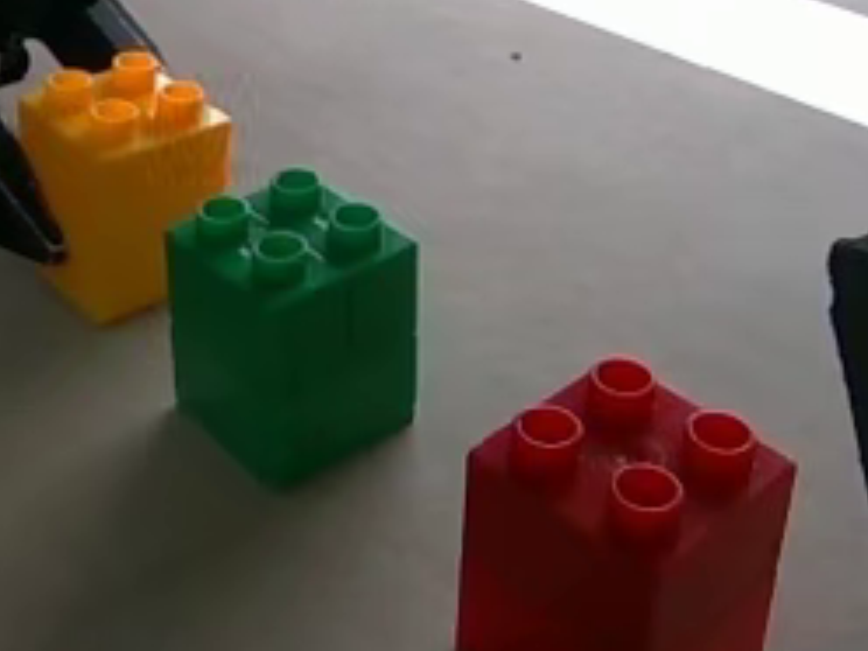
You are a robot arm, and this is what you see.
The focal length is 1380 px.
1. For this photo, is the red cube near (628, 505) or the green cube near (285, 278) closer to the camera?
the red cube
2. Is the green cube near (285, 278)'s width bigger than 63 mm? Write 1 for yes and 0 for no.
0
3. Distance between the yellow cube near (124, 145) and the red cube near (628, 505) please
127 mm
